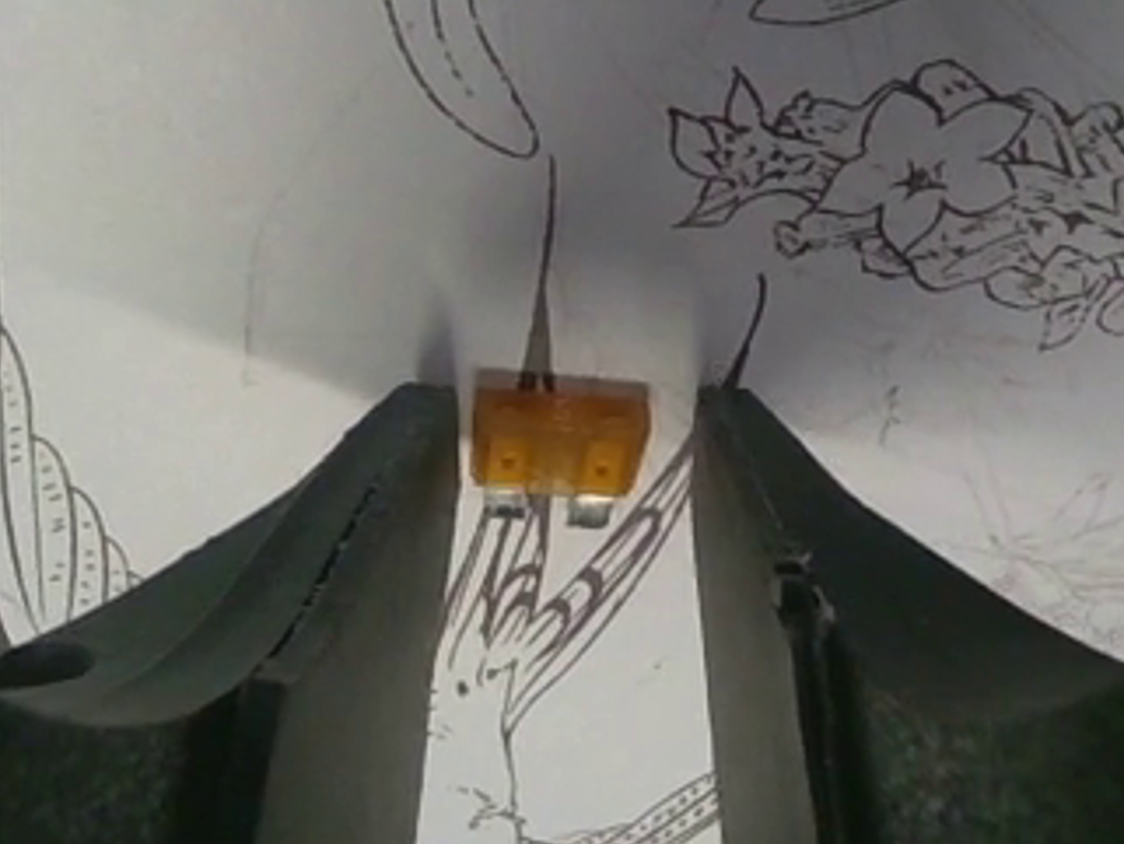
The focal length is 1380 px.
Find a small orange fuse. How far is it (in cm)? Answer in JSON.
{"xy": [547, 443], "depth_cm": 15.0}
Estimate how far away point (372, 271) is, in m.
0.141
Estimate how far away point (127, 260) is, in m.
0.139
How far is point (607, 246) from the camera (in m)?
0.140
